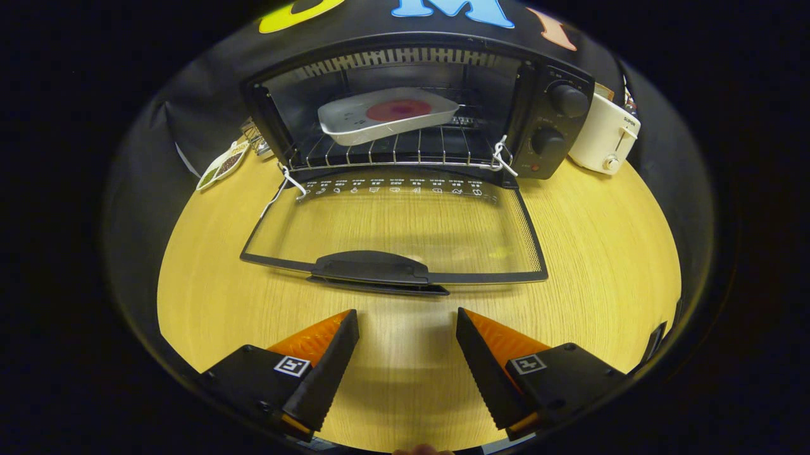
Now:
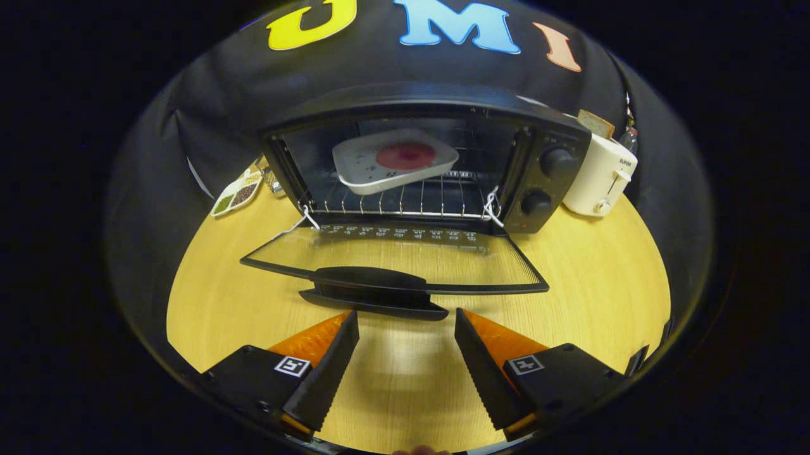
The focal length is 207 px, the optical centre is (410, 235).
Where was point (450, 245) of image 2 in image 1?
[454, 196]
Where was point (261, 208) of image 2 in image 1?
[245, 174]
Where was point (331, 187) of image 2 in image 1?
[315, 142]
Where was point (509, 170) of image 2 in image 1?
[515, 105]
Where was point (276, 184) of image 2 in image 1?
[261, 146]
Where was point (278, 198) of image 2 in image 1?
[263, 161]
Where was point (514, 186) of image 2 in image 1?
[522, 122]
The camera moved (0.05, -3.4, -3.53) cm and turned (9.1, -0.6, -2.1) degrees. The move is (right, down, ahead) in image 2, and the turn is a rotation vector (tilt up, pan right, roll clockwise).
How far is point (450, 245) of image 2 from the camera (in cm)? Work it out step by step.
Match in image 1: (454, 196)
Lens distortion: too large to triangulate
Depth ≈ 26.1 cm
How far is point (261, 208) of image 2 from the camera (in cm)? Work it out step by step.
Match in image 1: (245, 174)
Lens distortion: too large to triangulate
Depth ≈ 33.7 cm
